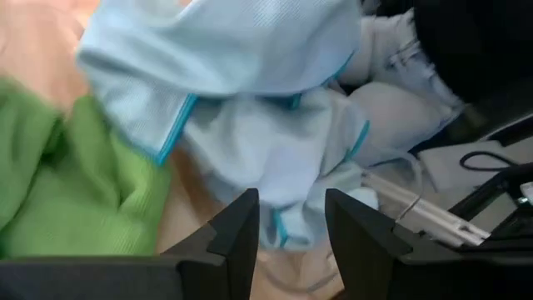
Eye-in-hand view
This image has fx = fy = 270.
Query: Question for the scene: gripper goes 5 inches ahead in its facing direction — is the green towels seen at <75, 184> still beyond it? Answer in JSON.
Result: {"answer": false}
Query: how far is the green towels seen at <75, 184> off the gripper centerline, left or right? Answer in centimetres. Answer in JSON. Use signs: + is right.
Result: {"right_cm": -13}
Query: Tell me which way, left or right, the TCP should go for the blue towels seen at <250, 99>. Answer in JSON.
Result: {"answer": "left"}
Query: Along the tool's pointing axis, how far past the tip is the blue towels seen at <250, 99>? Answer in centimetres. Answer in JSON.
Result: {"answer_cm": 10}
